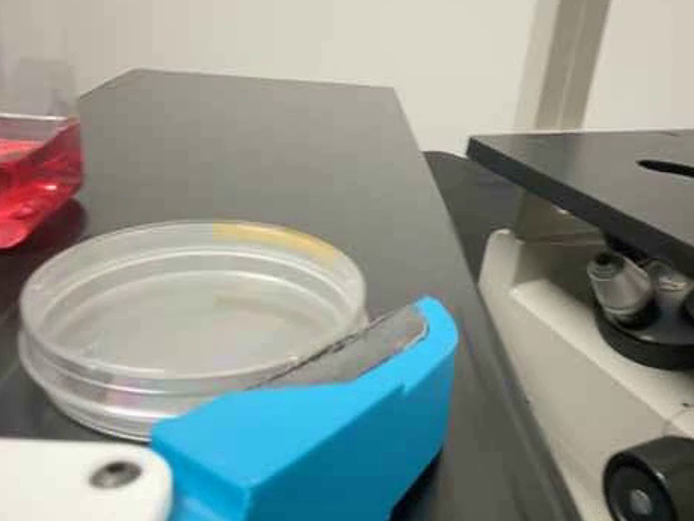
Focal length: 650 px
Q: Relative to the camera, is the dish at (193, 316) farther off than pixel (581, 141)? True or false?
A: False
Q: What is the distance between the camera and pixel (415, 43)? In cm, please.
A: Approx. 98.1 centimeters
